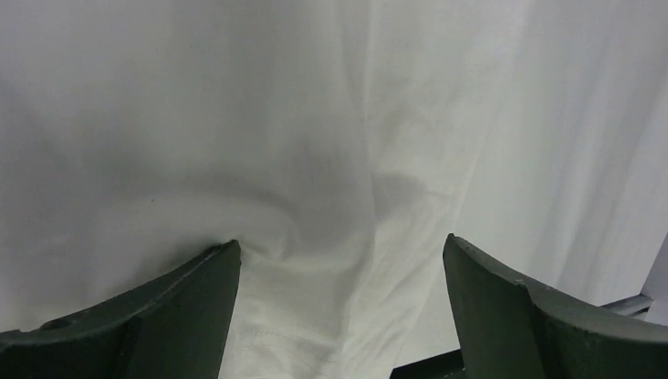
Query: Depth reading at the spot at column 71, row 228?
Result: roughly 12.2 cm
Query: Depth reading at the spot at column 46, row 52?
Result: roughly 10.6 cm
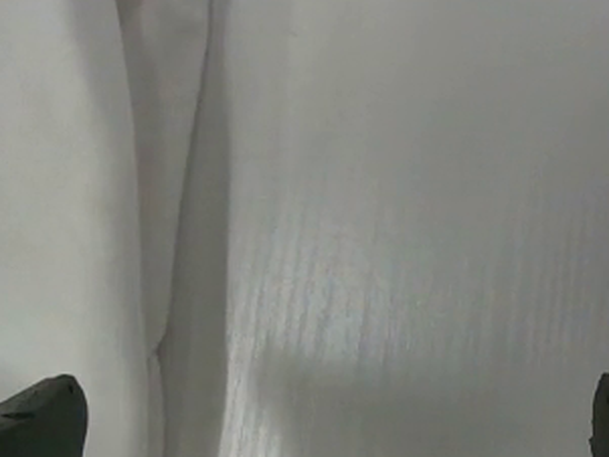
Query: Depth reading at the spot at column 187, row 19?
Result: roughly 19.7 cm
Query: Depth reading at the spot at column 419, row 257?
Result: roughly 17.4 cm
